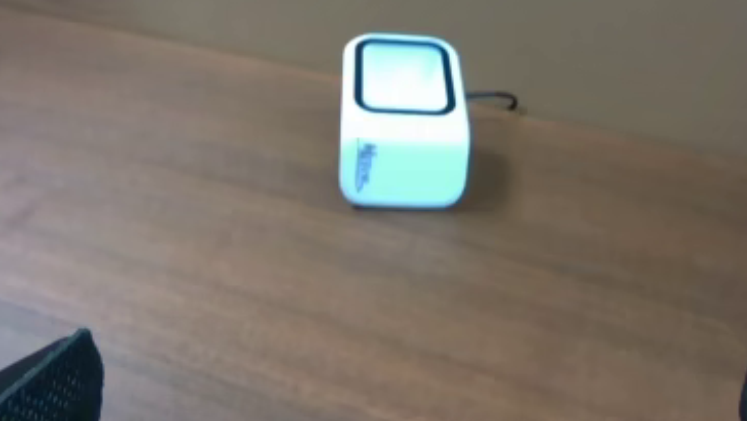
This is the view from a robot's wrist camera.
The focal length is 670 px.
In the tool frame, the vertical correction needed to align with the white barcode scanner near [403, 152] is 13 centimeters down.
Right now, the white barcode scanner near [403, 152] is 36 centimeters from the gripper tips.
